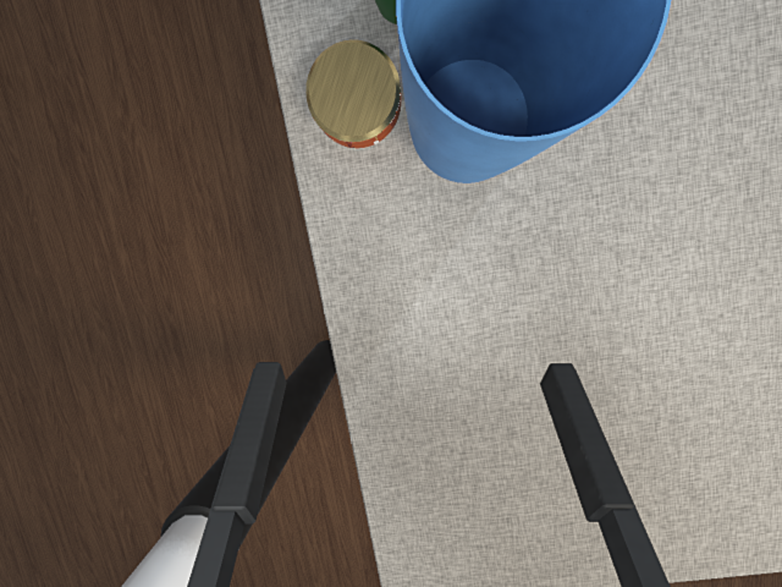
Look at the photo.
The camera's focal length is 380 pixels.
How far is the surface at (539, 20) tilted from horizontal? 88°
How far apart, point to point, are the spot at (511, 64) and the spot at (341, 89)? 153 millimeters
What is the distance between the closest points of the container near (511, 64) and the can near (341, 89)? 8 millimeters
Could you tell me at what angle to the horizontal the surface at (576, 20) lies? 89°
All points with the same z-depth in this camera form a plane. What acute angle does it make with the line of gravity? 80°
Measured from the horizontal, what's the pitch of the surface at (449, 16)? 88°
